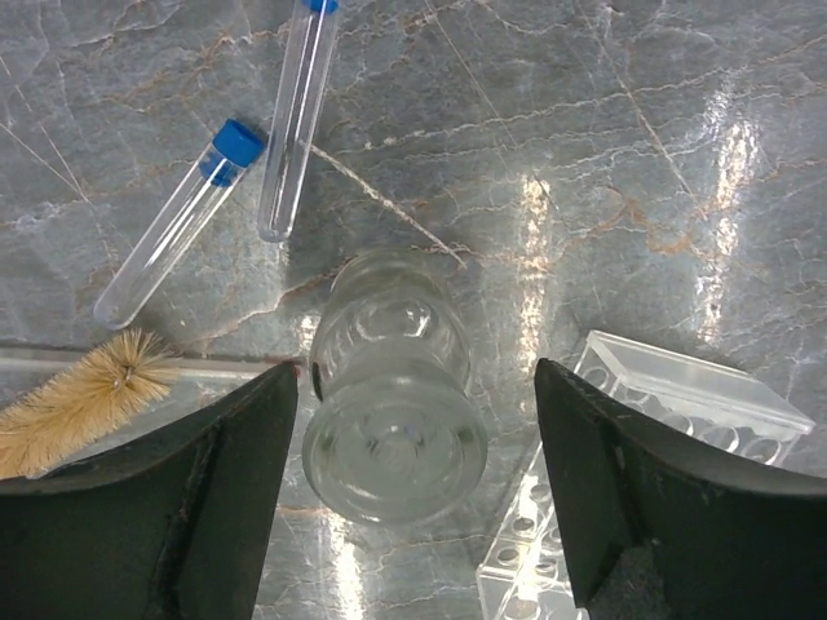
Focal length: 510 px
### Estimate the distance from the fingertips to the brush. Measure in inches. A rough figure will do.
approx. 4 inches

